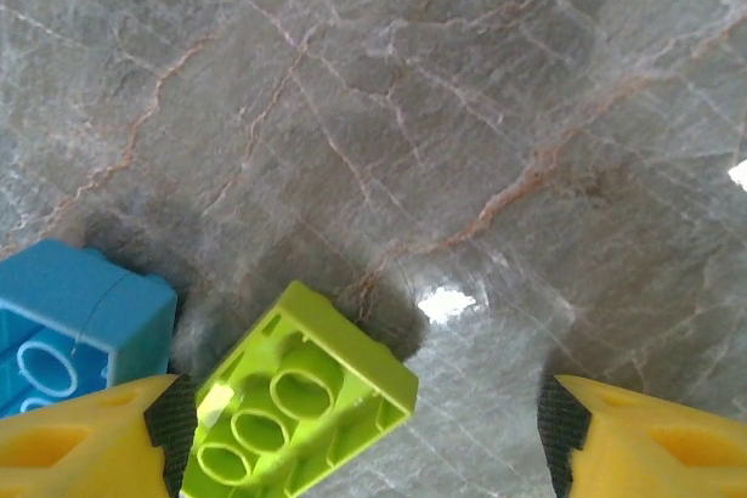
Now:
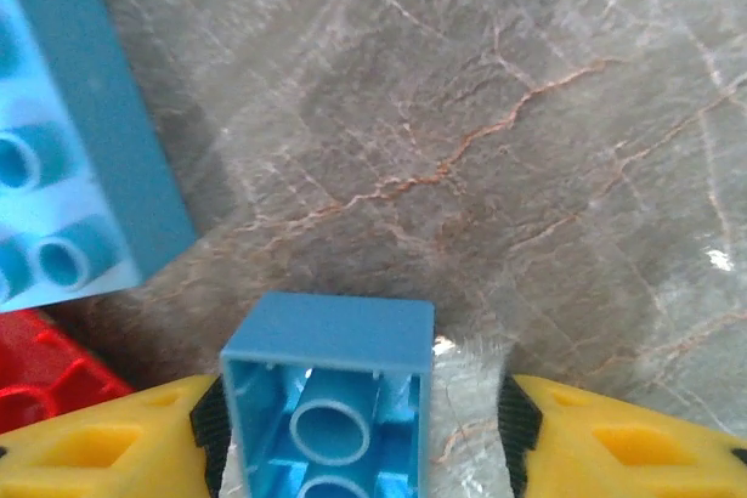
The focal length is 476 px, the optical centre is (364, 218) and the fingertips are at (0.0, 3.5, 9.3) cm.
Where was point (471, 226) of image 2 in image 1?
[166, 200]
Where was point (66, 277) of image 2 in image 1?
out of view
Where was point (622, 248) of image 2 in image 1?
[283, 201]
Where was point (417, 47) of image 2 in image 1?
[68, 57]
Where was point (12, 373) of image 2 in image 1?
out of view
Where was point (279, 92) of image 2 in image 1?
out of view
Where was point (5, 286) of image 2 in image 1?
out of view
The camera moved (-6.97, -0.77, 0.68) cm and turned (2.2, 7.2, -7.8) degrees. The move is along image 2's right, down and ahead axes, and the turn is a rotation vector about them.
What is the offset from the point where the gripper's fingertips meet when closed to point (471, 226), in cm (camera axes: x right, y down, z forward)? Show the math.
Same point in image 1: (166, 200)
Lens distortion: small
Corrected for the turn = (166, 200) rotated by (-2.2, -7.2, 7.8) degrees = (96, 185)
Disparity in x = 96 - 471 = -375 px
Pixels from centre = 96 - 364 = -268 px
Depth = (focal length * move right - pixels from centre * move ahead) / disparity = (476 * (-6.97) - (-268) * 0.68) / (-375) = (-3317.72 - (-182.24)) / (-375) = -3135.48 / (-375) = 8.4 cm
Right of the camera = (x - centre x) * depth / focal length = (471 - 364) * 8.4 / 476 = 1.9 cm
Down from the camera = (y - centre y) * depth / focal length = (226 - 218) * 8.4 / 476 = 0.1 cm
Offset = (right, down, depth) - fingertips = (1.9, 0.1, 8.4) - (0.0, 3.5, 9.3) = (1.9, -3.4, -0.9) cm
Is that point where the fingertips would close? no
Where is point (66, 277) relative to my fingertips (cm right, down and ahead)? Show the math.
Same point in image 1: out of view, so can't triangulate
Estimated depth ≈ 7.7 cm
Right of the camera = (x - centre x) * depth / focal length = (66 - 364) * 7.7 / 476 = -4.8 cm
Down from the camera = (y - centre y) * depth / focal length = (277 - 218) * 7.7 / 476 = 1.0 cm
Offset = (right, down, depth) - fingertips = (-4.8, 1.0, 7.7) - (0.0, 3.5, 9.3) = (-4.8, -2.5, -1.6) cm
Is that point where the fingertips would close? no
